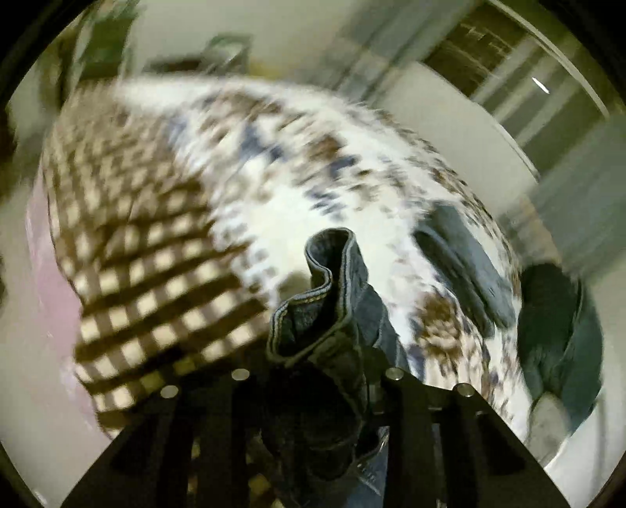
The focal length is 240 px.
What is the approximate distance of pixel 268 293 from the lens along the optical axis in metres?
0.241

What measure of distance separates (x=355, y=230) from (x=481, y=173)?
5.354ft

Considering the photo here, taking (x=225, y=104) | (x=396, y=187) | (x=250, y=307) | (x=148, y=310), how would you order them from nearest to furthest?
(x=148, y=310), (x=250, y=307), (x=225, y=104), (x=396, y=187)

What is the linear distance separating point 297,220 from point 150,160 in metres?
0.228

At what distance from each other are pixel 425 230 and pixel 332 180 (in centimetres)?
21.2

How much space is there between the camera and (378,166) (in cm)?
60.6

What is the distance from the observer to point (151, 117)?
293 millimetres

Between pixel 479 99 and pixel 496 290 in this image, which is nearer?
pixel 496 290

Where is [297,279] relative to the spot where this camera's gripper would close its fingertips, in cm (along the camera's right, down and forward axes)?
(-2.1, -1.6, 13.8)

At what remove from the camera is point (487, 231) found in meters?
0.970

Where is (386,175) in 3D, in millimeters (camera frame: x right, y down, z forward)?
(190, -236, 600)

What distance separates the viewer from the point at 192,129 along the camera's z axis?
1.063 ft

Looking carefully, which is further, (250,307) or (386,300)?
(386,300)

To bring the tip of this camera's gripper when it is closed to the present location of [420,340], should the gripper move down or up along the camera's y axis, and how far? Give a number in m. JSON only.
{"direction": "down", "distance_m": 0.084}

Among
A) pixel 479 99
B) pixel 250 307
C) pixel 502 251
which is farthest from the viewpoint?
pixel 479 99

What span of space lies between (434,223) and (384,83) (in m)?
1.738

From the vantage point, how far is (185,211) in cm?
23.7

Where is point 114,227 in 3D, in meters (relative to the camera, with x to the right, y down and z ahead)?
(-0.209, -0.037, 0.181)

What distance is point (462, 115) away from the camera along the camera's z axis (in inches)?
51.23

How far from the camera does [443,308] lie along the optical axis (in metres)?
0.409

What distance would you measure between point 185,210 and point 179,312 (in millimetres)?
120

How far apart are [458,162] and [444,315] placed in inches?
62.47

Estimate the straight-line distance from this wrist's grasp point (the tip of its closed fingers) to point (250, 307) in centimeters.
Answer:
11.2

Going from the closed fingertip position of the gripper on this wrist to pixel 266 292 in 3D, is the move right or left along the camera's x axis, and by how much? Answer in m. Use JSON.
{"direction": "left", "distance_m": 0.050}

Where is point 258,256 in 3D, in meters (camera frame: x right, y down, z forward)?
(-0.063, -0.008, 0.260)

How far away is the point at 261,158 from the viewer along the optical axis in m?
0.363
